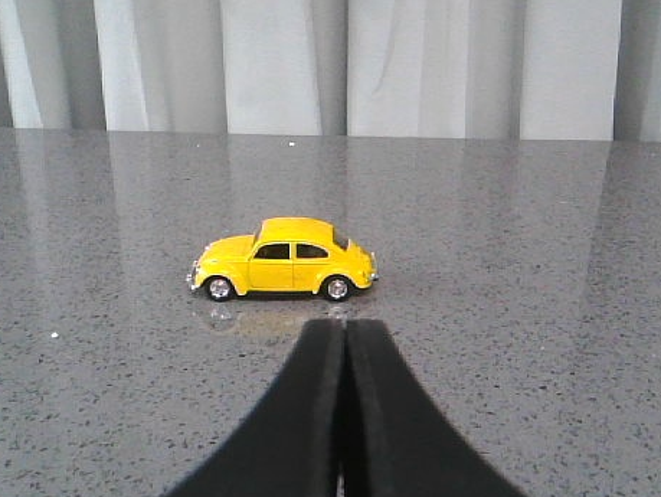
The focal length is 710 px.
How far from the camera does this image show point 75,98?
0.775 metres

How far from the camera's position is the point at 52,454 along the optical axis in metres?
0.300

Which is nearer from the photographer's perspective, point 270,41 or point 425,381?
point 425,381

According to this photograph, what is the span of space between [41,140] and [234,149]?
194 millimetres

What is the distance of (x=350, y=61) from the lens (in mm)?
705

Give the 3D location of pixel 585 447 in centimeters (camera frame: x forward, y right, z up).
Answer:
(30.2, 10.6, -8.2)

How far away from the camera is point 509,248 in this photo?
48.5 cm

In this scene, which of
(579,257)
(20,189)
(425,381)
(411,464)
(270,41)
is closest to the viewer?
(411,464)

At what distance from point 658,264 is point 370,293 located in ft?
0.635

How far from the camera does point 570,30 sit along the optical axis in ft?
2.218

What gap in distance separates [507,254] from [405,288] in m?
0.088

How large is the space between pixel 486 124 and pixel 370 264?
368 mm

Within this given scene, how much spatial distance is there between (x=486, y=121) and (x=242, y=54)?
26.2 cm

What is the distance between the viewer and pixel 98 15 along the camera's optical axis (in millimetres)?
701

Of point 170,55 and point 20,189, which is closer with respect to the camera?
point 20,189

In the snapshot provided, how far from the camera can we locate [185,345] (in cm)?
37.4

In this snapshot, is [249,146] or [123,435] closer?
[123,435]

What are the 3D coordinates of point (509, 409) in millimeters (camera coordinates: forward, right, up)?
(324, 80, -72)

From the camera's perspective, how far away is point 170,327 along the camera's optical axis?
39.1 cm

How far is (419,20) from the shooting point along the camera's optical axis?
26.68 inches

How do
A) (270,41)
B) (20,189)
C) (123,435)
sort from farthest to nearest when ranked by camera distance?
(270,41) → (20,189) → (123,435)

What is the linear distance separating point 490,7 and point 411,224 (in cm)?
28.4

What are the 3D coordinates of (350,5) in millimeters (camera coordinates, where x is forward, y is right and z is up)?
(680, 20, 238)
